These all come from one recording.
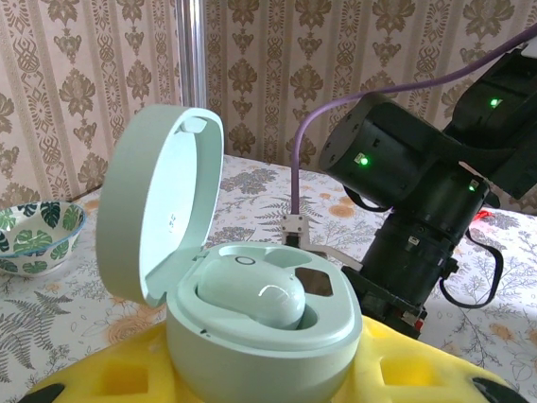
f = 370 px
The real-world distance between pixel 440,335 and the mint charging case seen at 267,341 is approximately 36 centimetres.
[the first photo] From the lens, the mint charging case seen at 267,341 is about 7 centimetres away.
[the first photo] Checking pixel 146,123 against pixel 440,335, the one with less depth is pixel 146,123.
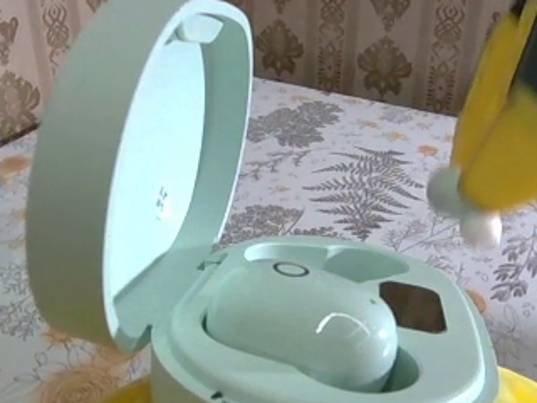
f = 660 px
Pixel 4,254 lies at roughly 48 centimetres from the camera.
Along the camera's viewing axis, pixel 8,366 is 39 centimetres out.
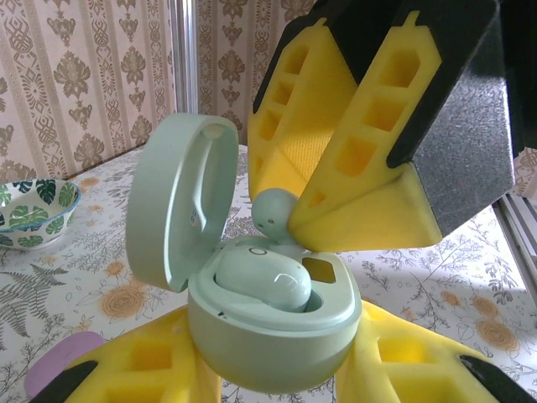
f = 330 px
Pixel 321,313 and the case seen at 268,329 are 1 centimetre apart.
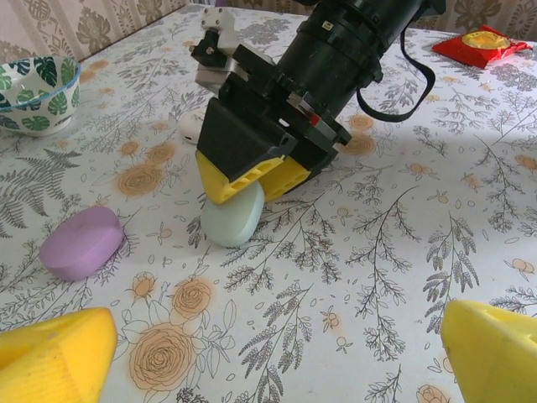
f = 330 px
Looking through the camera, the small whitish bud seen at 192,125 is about 34 centimetres away.
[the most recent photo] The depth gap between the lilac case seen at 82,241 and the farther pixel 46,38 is 23 centimetres.
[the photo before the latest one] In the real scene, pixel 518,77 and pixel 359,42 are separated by 5 centimetres, point to point.
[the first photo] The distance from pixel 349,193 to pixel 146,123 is 23 centimetres.
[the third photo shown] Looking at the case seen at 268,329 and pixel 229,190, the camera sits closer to the case seen at 268,329.
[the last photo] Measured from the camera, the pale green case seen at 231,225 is 24 centimetres away.
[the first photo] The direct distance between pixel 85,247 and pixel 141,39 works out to 41 centimetres.
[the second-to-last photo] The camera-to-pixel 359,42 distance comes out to 11 centimetres.
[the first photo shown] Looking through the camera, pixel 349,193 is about 30 centimetres away.
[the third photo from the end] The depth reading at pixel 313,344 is 8 centimetres.
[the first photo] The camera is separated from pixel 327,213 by 59 centimetres.
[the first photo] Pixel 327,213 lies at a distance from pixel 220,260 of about 51 centimetres.
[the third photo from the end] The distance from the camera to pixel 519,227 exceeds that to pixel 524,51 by 34 centimetres.
